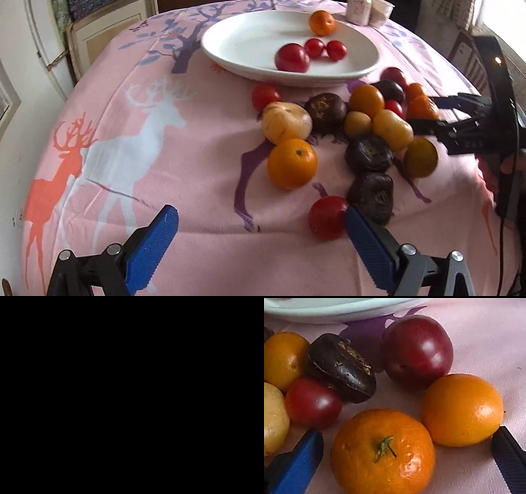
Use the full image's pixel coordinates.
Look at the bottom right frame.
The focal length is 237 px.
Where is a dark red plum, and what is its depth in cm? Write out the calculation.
Pixel: (416, 350)
Edge pixels: (385, 370), (445, 331)
Apparent span = sqrt((445 - 385)^2 + (370 - 331)^2) = 72 px
Real span ≈ 3.8 cm
Depth = focal length * real span / apparent span = 237 * 3.8 / 72 = 12.5 cm
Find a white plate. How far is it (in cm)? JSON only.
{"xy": [315, 312], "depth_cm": 12.8}
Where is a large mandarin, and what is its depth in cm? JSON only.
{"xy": [383, 458], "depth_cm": 8.3}
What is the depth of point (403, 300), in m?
0.13
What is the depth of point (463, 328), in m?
0.17
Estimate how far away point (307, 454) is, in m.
0.09
